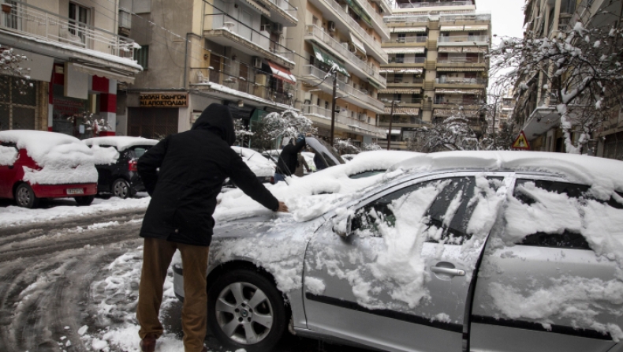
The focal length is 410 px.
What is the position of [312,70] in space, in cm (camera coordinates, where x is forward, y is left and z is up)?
(3356, -10, 864)

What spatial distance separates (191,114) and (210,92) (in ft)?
5.25

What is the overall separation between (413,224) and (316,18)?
35.1 m

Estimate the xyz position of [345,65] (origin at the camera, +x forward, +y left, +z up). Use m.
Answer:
(40.53, -3.40, 10.90)

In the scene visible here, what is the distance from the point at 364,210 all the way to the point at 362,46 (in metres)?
43.4

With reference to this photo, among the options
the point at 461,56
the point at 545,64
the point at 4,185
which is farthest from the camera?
the point at 461,56

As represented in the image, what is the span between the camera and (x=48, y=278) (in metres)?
4.62

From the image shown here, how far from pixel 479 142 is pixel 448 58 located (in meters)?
39.6

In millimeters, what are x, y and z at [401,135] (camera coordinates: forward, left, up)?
(61125, -13375, 6069)

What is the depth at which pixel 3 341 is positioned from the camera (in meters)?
3.20

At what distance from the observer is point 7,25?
13.9 metres

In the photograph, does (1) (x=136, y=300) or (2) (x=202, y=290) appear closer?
(2) (x=202, y=290)

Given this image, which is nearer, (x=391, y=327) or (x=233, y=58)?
(x=391, y=327)

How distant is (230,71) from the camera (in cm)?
2477

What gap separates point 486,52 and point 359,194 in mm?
9826

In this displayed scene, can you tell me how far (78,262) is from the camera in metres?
5.27

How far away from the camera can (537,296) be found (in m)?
2.42

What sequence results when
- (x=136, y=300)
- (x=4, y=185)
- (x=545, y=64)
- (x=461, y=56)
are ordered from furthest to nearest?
1. (x=461, y=56)
2. (x=545, y=64)
3. (x=4, y=185)
4. (x=136, y=300)

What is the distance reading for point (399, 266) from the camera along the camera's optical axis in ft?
8.60

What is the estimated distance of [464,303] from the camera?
249 centimetres

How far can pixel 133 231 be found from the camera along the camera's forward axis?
7.21m

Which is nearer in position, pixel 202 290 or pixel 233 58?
pixel 202 290

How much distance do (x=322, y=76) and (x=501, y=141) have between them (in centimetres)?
1717
